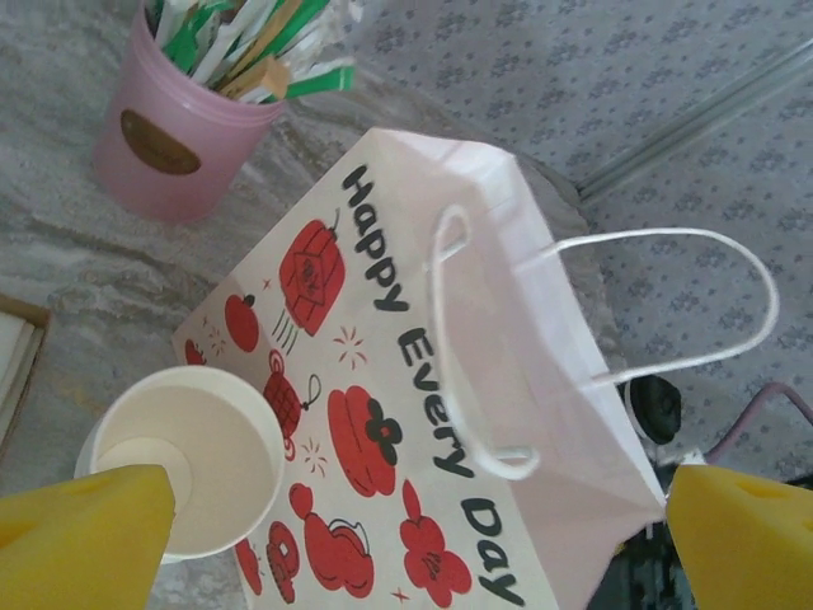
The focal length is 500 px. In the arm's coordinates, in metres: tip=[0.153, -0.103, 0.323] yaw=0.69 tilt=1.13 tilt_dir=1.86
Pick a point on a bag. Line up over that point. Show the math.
Bag: at (470, 470)
Going straight down, the gripper lands at: (99, 564)
Error right in the image ≈ 0.081 m
Error up in the image ≈ 0.028 m
Image right, in the arm's axes = (cos(yaw), sin(yaw)) = (cos(0.69), sin(0.69)) = (0.771, 0.637)
Image up, in the arm's axes = (-sin(yaw), cos(yaw)) = (-0.637, 0.771)
Move = error right × image right + error up × image up = 0.081 × (0.771, 0.637) + 0.028 × (-0.637, 0.771) = (0.045, 0.073) m
New position = tip + move = (0.153, -0.103) + (0.045, 0.073) = (0.198, -0.030) m
Length of the move = √(0.045² + 0.073²) = 0.086 m
Lined up to begin with (within 0.02 m)? 0.086 ≥ 0.02, so no
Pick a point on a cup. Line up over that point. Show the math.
Cup: at (175, 140)
Going straight down, the gripper lands at: (99, 564)
Error right in the image ≈ -0.045 m (measured in the arm's xy plane; from this camera angle, the point appears right of the landing spot)
Error up in the image ≈ 0.253 m
Image right, in the arm's axes = (cos(yaw), sin(yaw)) = (cos(0.69), sin(0.69)) = (0.771, 0.637)
Image up, in the arm's axes = (-sin(yaw), cos(yaw)) = (-0.637, 0.771)
Move = error right × image right + error up × image up = -0.045 × (0.771, 0.637) + 0.253 × (-0.637, 0.771) = (-0.196, 0.166) m
New position = tip + move = (0.153, -0.103) + (-0.196, 0.166) = (-0.043, 0.063) m
Length of the move = √((-0.196)² + 0.166²) = 0.257 m
Lined up to begin with (within 0.02 m)? 0.257 ≥ 0.02, so no
